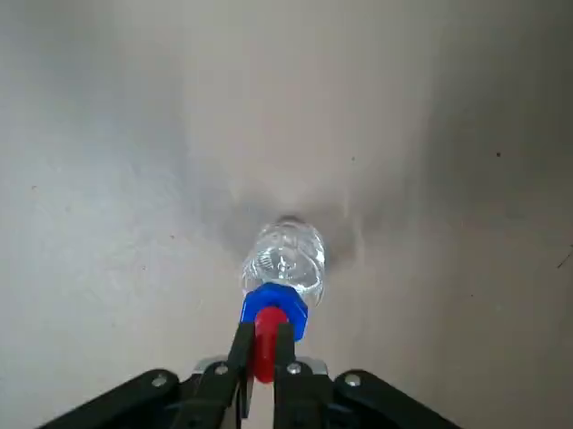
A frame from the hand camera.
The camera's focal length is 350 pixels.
**Question:** Quick one: depth of pixel (402, 253)? Tell me briefly.
**Answer:** It's roughly 27.4 cm from the lens.

**Question:** What's the distance from my viewpoint to pixel (260, 250)? Tell me briefly.
**Answer:** It's 22.8 cm away.

**Question:** Determine whether pixel (305, 22) is positioned at a distance of less than 45 cm from the camera.
**Answer:** yes

**Question:** Is pixel (180, 190) more than 60 cm from where the picture was taken?
**Answer:** no

**Question:** depth from camera for pixel (413, 254)
Tell me briefly.
**Answer:** Roughly 27.3 cm.

**Question:** How far apart, point to point, are pixel (180, 190) and pixel (413, 254)? Tell me briefly.
**Answer:** That's roughly 19.0 cm.

**Question:** Pixel (305, 22) is how far from pixel (482, 307)? Tell me briefly.
**Answer:** It comes to 25.4 cm.

**Question:** Depth order question: does pixel (482, 307) come after pixel (515, 64) going away from the camera?
**Answer:** yes

